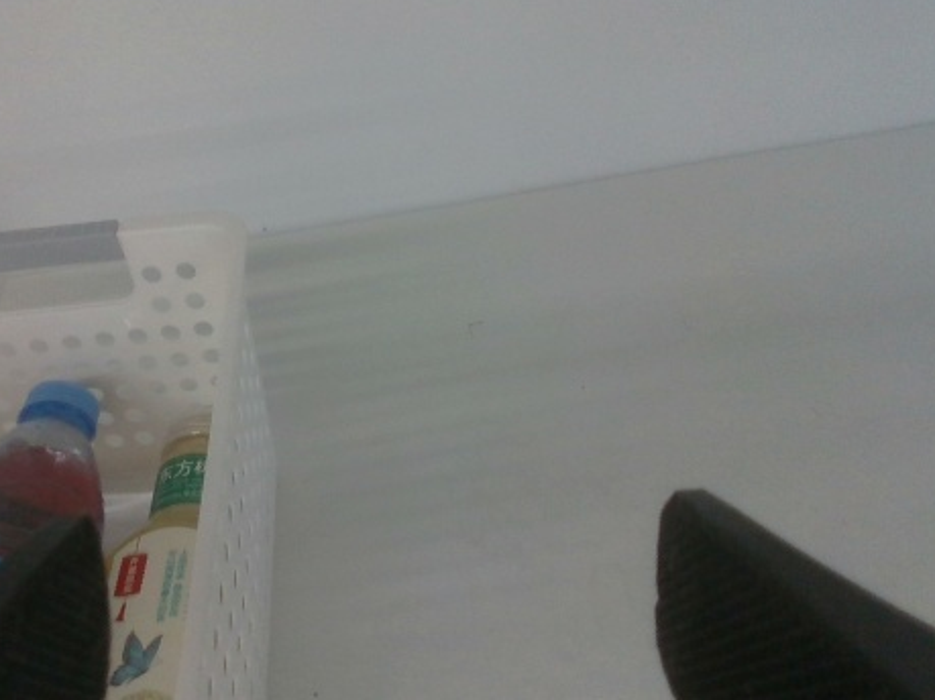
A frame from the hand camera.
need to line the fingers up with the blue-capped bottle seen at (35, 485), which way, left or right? left
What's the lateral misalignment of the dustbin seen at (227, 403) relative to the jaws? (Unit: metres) left: 0.049 metres
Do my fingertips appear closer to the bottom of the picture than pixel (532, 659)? no
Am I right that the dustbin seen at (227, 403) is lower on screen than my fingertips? no
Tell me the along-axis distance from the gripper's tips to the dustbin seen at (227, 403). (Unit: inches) 7.4 inches
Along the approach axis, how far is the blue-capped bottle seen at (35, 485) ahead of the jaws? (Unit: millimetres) 209 millimetres
